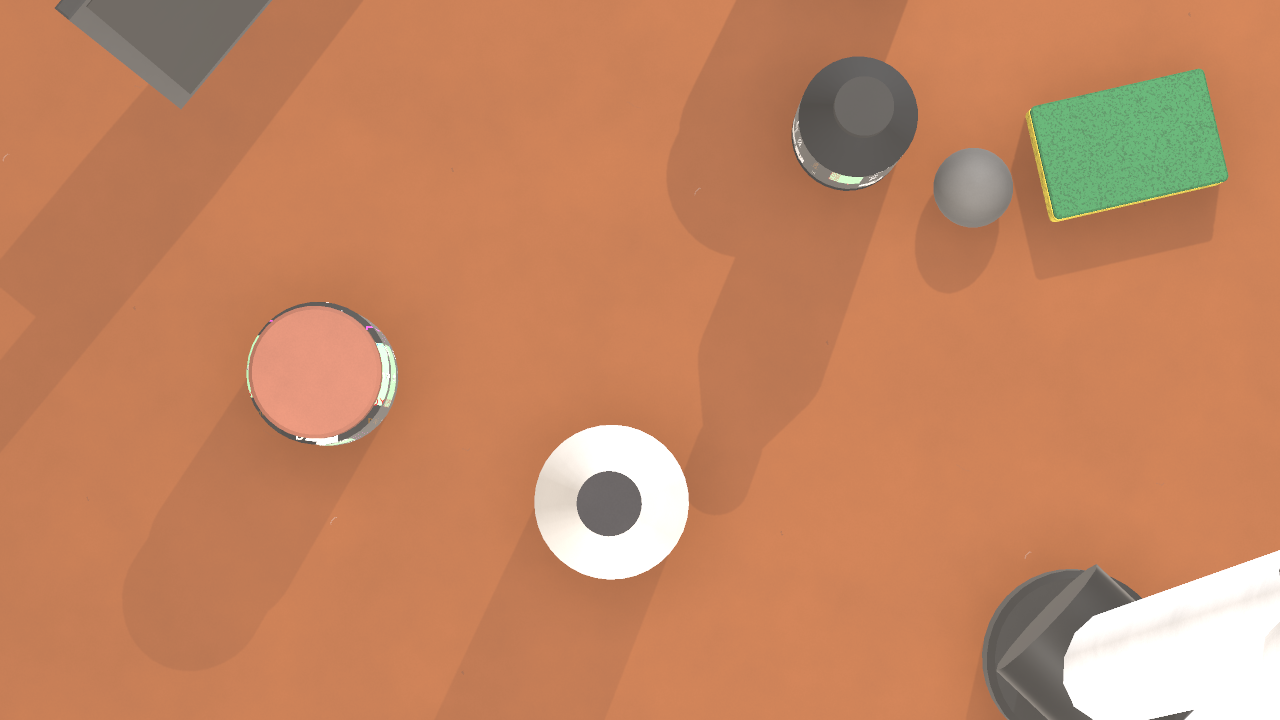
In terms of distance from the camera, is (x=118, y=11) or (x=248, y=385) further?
(x=248, y=385)

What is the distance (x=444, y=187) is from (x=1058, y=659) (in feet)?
1.434

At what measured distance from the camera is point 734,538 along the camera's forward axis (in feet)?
6.439

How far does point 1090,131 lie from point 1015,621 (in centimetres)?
26.5

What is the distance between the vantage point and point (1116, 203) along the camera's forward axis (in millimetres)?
1939

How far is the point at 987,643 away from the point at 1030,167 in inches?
10.23

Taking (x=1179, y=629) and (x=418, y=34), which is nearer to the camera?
(x=1179, y=629)

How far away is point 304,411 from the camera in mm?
1871

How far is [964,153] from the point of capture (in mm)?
1937

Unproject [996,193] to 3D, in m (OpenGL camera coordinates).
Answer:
(0.190, 0.089, -1.929)

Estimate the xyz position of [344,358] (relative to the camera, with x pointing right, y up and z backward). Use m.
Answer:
(-0.153, 0.001, -1.872)

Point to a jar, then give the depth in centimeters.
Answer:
(322, 374), 187.2 centimeters

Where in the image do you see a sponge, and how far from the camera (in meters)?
[1126,145], 1.940 meters

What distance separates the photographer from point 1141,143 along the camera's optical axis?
1.940m

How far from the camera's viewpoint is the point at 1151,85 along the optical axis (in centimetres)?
194.1

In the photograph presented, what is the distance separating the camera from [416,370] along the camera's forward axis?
1.966m

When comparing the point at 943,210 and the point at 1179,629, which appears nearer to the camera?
the point at 1179,629

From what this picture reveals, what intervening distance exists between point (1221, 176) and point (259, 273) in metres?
0.522

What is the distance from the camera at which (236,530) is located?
1963mm
